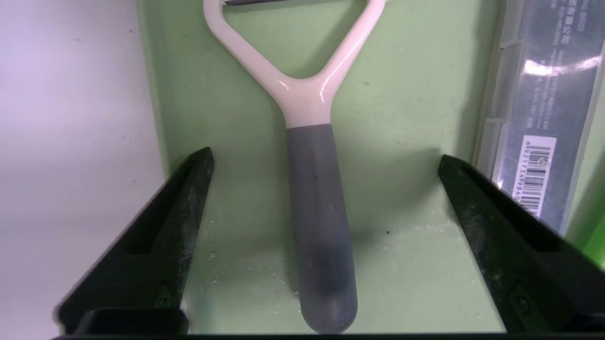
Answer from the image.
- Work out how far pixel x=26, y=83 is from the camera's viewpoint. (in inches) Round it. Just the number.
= 5
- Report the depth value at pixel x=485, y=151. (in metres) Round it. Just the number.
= 0.12
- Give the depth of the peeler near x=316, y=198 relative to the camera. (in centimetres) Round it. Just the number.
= 11
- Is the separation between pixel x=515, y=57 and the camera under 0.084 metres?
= No
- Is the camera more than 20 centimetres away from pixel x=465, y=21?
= No
